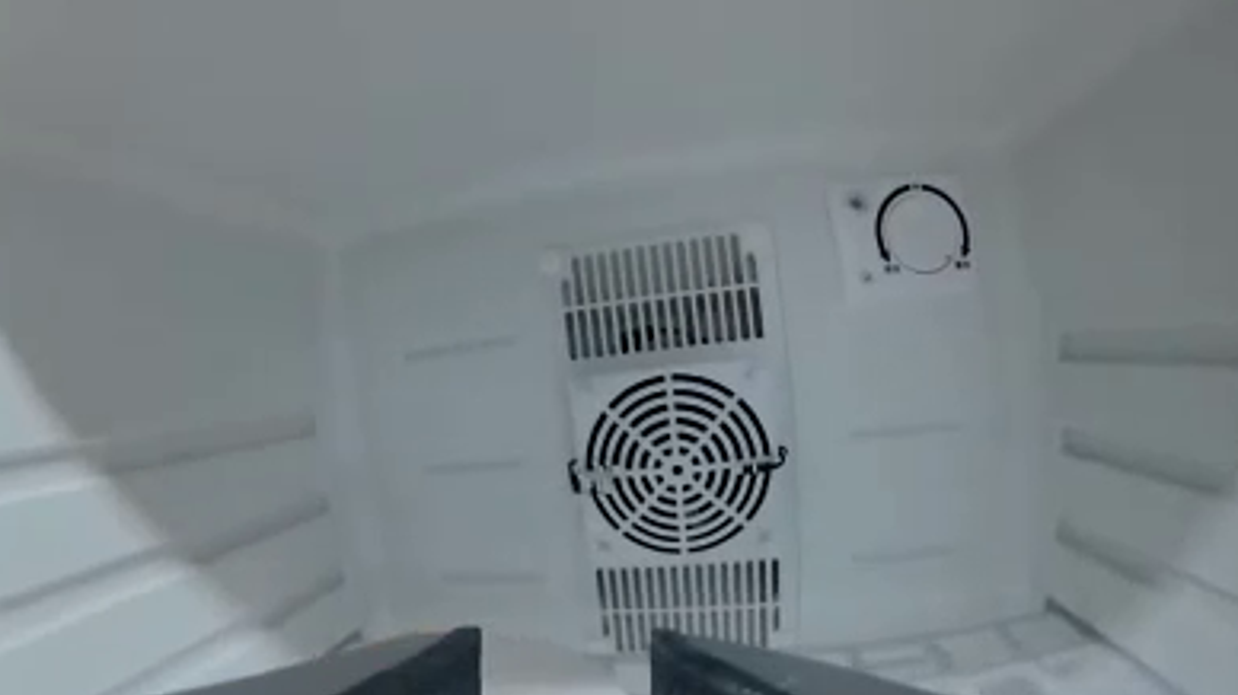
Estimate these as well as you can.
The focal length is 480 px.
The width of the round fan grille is 84 mm.
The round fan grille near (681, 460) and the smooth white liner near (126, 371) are 220 mm apart.
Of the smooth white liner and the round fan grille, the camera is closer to the smooth white liner.
